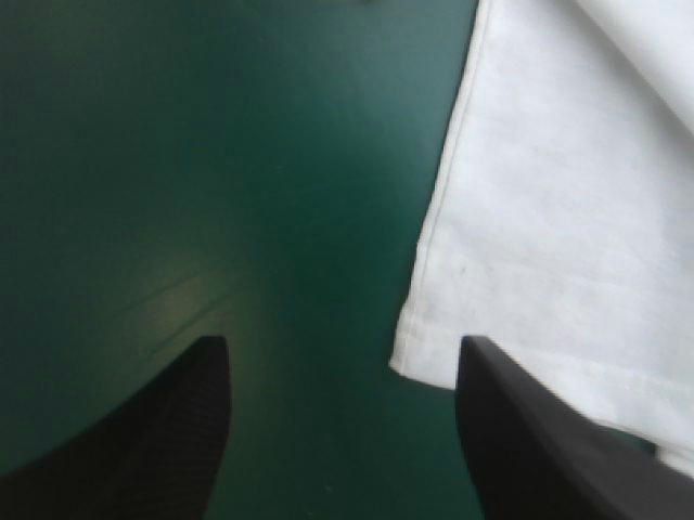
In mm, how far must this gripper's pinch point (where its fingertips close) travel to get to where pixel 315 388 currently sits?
102

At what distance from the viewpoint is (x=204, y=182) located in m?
0.21

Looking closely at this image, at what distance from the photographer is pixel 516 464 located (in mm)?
85

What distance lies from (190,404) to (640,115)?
0.594 feet

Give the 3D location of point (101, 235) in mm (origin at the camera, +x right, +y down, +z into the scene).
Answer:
(-96, 1, 215)

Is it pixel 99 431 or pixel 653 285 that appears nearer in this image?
pixel 99 431

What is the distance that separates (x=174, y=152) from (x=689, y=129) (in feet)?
0.62

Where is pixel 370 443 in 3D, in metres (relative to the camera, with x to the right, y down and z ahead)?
(0.011, 0.085, 0.217)

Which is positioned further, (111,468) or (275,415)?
(275,415)

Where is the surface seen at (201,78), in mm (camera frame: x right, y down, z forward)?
(-54, -59, 204)

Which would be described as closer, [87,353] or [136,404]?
[136,404]

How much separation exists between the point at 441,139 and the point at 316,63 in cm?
5.5

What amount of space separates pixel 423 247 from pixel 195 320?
3.78 inches

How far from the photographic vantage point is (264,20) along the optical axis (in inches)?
7.86

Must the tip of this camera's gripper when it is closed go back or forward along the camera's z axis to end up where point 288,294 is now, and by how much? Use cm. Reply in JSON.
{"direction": "forward", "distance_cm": 9.3}

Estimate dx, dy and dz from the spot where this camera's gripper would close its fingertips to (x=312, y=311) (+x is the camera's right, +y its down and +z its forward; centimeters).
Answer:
(-1.3, 0.0, 9.3)

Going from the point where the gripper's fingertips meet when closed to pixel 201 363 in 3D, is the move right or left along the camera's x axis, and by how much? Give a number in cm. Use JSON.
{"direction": "left", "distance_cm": 2.8}

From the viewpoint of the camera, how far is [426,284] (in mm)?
208

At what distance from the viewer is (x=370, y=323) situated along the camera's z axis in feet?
0.70

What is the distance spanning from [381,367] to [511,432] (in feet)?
0.42

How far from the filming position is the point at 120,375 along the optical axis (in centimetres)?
22.2

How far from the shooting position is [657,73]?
186mm

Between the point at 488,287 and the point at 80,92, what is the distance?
0.570 ft

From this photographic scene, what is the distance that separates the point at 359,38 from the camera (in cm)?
19.7

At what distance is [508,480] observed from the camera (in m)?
0.09
